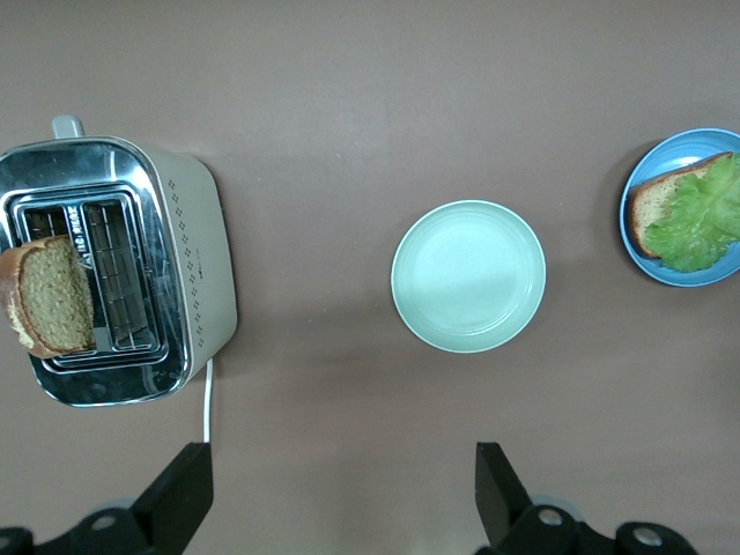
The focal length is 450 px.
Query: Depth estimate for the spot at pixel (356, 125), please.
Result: The estimated depth of the spot at pixel (356, 125) from the camera is 56.0 cm.
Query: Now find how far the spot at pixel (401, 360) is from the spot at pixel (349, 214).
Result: The distance from the spot at pixel (349, 214) to the spot at pixel (401, 360) is 20.9 cm.
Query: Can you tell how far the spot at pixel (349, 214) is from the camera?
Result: The z-distance from the camera to the spot at pixel (349, 214) is 57.9 cm.
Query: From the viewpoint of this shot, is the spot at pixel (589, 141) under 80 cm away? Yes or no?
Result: Yes.
